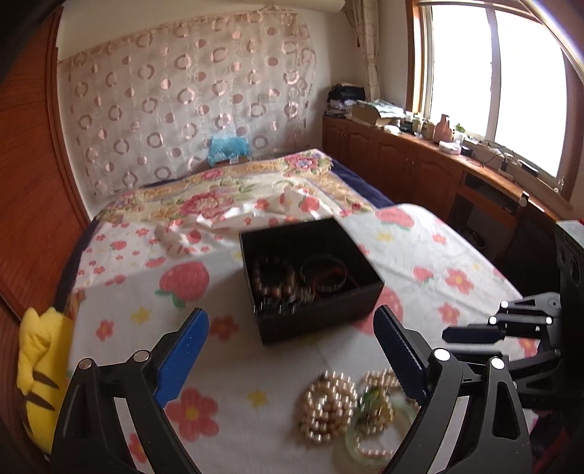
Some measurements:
Input: Is the black jewelry box at pixel x=295, y=242's width under 7 cm?
A: Yes
B: No
Output: B
Input: If I'm looking through this camera, how far away is the black jewelry box at pixel x=295, y=242?
A: 8.3 cm
B: 29.3 cm
C: 15.6 cm
Output: B
